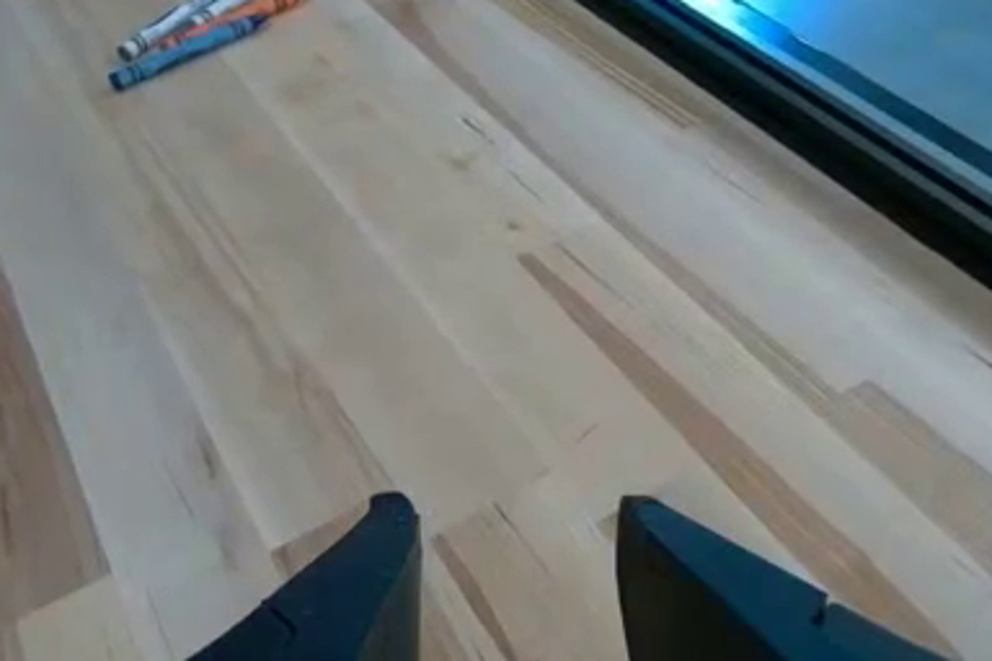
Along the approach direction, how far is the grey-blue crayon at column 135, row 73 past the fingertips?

353 mm

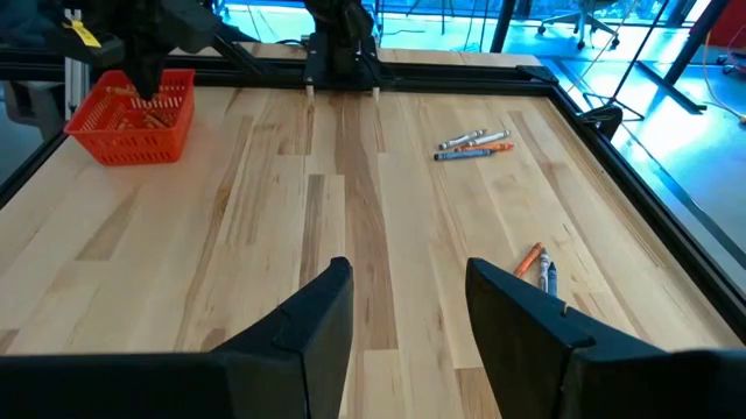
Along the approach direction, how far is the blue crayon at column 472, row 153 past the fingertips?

418 mm

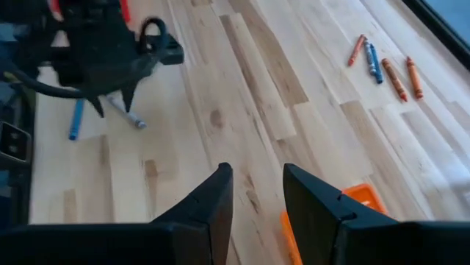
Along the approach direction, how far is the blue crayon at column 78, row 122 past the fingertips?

226 mm

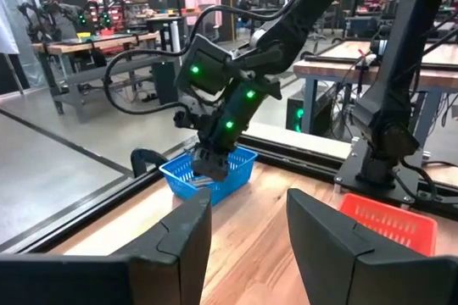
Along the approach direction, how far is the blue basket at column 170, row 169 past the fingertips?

373 mm

